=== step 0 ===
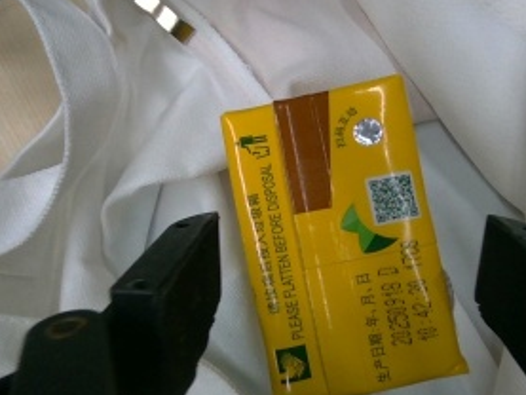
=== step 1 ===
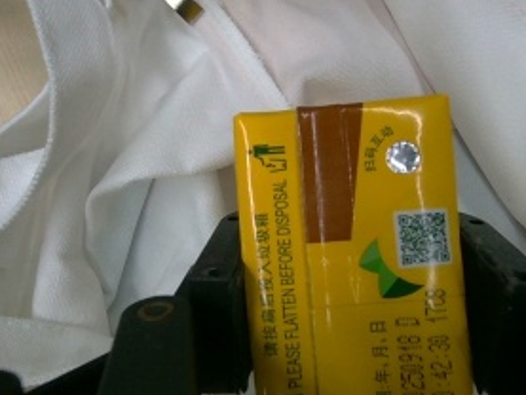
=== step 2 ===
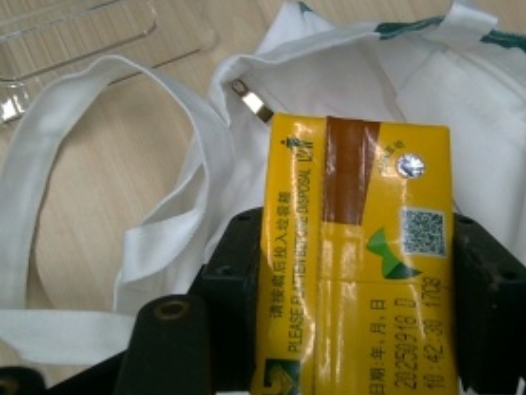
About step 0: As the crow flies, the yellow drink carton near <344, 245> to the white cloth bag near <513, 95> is 5.1 inches.
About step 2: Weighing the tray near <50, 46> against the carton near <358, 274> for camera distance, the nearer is the carton.
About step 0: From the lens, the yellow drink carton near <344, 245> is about 3.2 inches away.
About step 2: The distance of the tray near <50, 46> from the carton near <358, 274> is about 10.6 inches.
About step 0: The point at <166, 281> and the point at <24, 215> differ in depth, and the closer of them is the point at <166, 281>.
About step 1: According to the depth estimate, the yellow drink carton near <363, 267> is 2.9 inches from the camera.
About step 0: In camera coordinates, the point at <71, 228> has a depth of 6.2 inches.
